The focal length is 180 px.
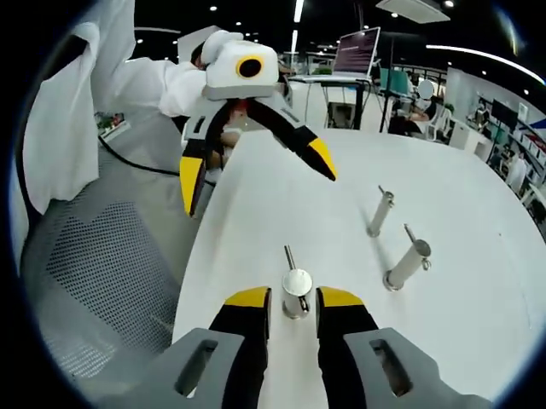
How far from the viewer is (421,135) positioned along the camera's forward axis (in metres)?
1.685

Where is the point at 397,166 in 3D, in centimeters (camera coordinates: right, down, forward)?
(25.7, -9.6, 34.7)

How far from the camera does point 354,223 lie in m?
0.229

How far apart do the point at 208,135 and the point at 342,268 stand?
192mm

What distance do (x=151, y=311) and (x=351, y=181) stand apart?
1.178ft

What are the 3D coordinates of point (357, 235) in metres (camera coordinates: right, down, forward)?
(0.093, 0.034, 0.214)

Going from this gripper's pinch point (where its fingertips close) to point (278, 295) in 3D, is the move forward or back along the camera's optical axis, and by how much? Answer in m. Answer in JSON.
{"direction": "forward", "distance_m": 0.038}

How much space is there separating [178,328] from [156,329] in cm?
5.0

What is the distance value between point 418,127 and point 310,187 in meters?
2.342

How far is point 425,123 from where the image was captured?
61.74 inches

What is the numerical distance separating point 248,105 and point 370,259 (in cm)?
23.5

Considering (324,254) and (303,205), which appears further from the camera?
(303,205)

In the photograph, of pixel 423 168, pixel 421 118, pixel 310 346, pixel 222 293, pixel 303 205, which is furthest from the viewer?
pixel 421 118

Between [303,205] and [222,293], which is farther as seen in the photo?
[303,205]

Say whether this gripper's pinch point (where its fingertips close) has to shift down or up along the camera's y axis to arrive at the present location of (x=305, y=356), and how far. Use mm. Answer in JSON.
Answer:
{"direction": "down", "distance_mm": 66}

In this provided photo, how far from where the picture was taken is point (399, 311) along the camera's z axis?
135mm

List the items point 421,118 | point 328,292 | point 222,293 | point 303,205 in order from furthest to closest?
point 421,118 > point 303,205 > point 222,293 > point 328,292

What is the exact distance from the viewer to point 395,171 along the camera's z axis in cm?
33.1

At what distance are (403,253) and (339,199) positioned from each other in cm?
12.5

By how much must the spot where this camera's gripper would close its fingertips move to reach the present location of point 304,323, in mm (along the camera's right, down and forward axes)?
(15, 43, 15)

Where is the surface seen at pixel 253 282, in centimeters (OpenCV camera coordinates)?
(-3.1, 7.6, 17.4)

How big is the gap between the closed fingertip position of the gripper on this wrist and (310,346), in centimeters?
6.2

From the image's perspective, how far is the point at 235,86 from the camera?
0.150 m

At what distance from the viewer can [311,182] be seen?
30.2cm

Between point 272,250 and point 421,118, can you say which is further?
point 421,118

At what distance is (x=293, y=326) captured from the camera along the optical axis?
139 mm

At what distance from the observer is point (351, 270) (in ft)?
0.587
